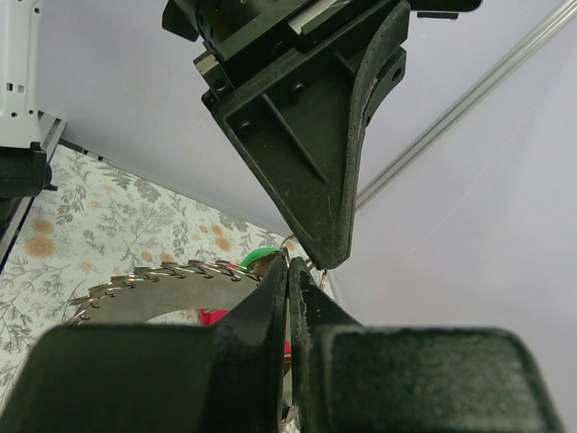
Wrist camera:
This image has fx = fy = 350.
pixel <160, 132> camera depth: 30.4 inches.
pixel <471, 32> camera range: 29.9 inches.
camera range to pixel <165, 280>: 6.2 inches.
pixel <398, 290> distance from viewpoint: 33.3 inches.
pixel <20, 64> depth value: 14.9 inches.
depth to pixel <98, 246>: 22.6 inches.
pixel <19, 202> observed depth: 21.0 inches.
d(pixel <20, 64>, pixel <165, 280>): 14.9 inches.
